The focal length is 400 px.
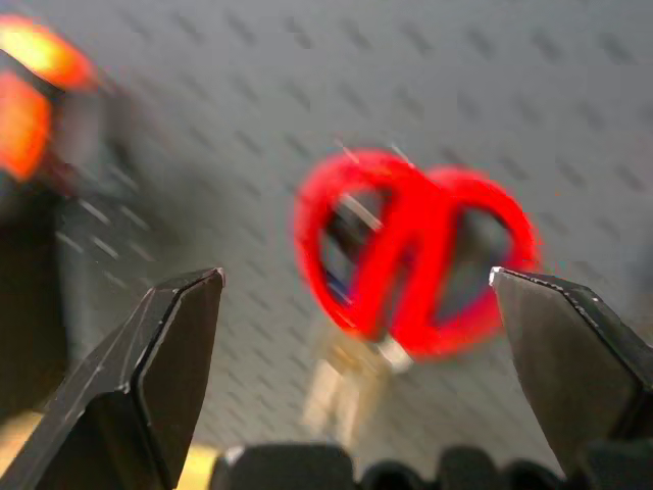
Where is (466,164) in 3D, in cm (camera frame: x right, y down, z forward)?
(6.2, -3.6, 17.7)

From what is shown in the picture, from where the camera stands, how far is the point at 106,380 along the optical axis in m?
0.06

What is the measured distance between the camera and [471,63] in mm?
157

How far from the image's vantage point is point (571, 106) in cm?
15.7

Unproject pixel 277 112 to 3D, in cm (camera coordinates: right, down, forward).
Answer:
(-2.3, -6.2, 18.5)

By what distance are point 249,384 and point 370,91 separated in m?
0.22

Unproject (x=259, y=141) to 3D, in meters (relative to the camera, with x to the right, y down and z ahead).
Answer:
(-0.032, -0.051, 0.193)

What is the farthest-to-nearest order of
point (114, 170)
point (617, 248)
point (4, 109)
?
1. point (114, 170)
2. point (617, 248)
3. point (4, 109)

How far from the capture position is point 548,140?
0.16 meters

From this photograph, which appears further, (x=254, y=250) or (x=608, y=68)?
(x=254, y=250)

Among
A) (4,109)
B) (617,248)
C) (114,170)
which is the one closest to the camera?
(4,109)

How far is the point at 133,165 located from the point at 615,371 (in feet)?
0.73

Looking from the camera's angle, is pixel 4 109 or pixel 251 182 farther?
pixel 251 182

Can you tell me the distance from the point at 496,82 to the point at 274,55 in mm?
93

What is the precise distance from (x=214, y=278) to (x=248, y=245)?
0.416 ft

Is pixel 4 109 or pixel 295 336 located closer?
pixel 4 109

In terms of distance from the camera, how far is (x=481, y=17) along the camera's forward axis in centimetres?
15.0

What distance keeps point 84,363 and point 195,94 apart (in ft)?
0.51

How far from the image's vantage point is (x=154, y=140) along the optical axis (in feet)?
0.67

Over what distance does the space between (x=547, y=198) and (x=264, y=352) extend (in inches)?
7.56

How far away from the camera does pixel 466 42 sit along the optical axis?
155 mm

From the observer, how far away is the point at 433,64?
16.1 centimetres

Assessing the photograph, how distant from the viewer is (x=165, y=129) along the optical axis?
20.1 cm
